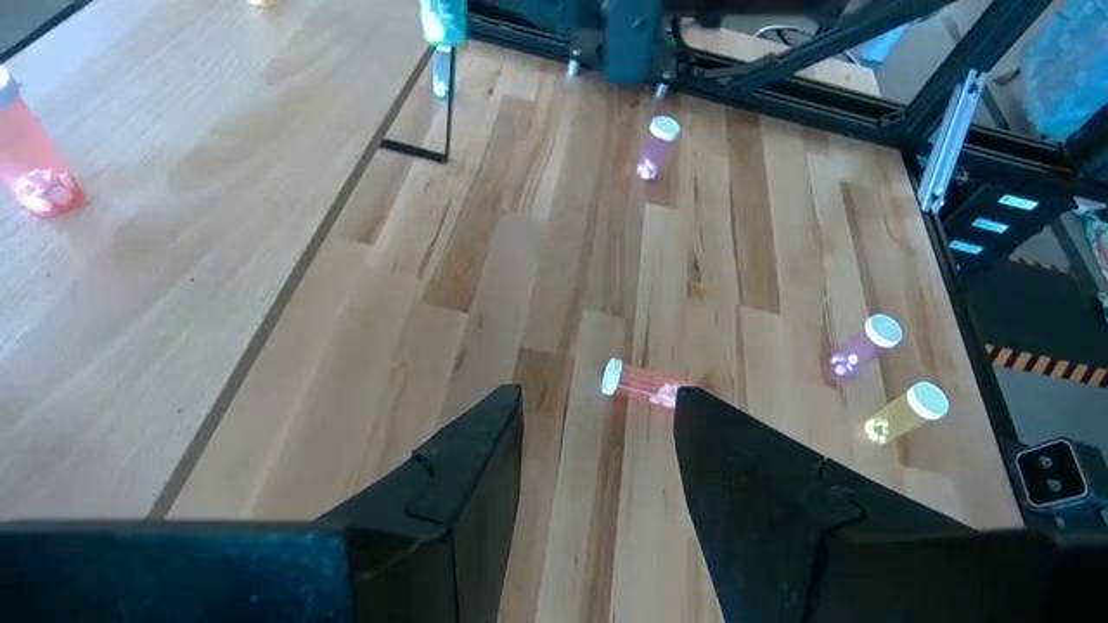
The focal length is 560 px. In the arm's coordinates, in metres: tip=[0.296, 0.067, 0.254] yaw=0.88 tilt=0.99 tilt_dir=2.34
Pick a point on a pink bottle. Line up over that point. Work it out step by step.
Pink bottle: pixel (878, 336)
Where the gripper would land: (497, 621)
Error right in the image ≈ 0.272 m
Error up in the image ≈ 0.191 m
Image right, in the arm's axes = (cos(yaw), sin(yaw)) = (cos(0.88), sin(0.88)) = (0.637, 0.771)
Image up, in the arm's axes = (-sin(yaw), cos(yaw)) = (-0.771, 0.637)
Move = error right × image right + error up × image up = 0.272 × (0.637, 0.771) + 0.191 × (-0.771, 0.637) = (0.026, 0.331) m
Target = tip + move = (0.296, 0.067) + (0.026, 0.331) = (0.322, 0.398) m
Distance to move = √(0.026² + 0.331²) = 0.332 m
Already lined up (within 0.02 m)? 0.332 ≥ 0.02, so no
